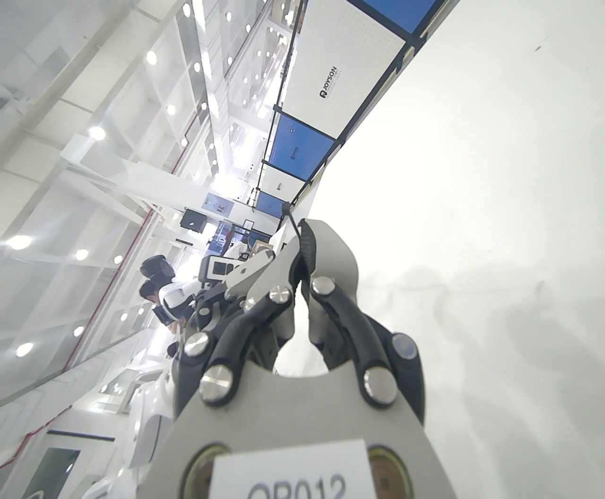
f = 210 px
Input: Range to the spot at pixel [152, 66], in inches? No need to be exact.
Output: It's about 128 inches away.
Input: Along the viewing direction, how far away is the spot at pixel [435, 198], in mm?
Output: I'd estimate 196 millimeters.
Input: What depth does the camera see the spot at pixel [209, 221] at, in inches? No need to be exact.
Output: About 137 inches.
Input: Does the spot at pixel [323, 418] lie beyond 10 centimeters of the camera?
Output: No.
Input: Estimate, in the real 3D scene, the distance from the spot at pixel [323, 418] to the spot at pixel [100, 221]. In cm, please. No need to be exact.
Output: Looks like 509 centimeters.
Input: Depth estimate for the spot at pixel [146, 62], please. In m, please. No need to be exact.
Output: Somewhere near 3.17 meters.
